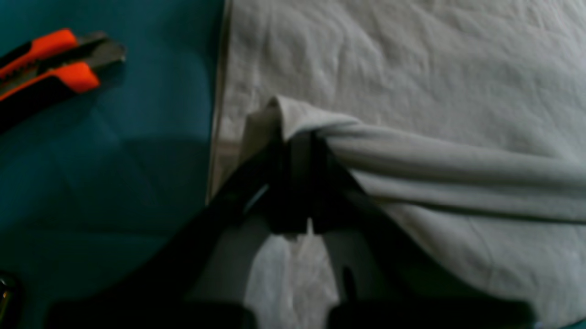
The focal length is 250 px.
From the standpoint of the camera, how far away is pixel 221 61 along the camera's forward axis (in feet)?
0.46

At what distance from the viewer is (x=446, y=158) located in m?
0.15

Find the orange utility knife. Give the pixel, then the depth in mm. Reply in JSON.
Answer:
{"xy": [45, 68], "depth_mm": 118}

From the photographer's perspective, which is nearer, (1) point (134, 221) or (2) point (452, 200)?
(1) point (134, 221)

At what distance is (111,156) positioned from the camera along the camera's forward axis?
125mm

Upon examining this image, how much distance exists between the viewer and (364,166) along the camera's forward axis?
0.463ft

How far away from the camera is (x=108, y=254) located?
0.389 ft

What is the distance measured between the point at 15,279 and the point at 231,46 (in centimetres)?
15.5

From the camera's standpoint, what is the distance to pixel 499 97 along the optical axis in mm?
172

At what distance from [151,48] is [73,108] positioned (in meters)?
0.05

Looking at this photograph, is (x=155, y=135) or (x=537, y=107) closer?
(x=155, y=135)

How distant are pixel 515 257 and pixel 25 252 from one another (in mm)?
264

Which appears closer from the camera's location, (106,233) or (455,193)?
(106,233)

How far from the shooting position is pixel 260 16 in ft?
0.48

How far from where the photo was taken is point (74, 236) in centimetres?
11.7

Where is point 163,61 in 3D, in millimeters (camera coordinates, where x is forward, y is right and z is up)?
(135, -74, 58)

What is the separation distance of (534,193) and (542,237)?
2.9 centimetres

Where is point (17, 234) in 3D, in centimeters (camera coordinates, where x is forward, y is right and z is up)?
(11.3, -13.1, -3.2)
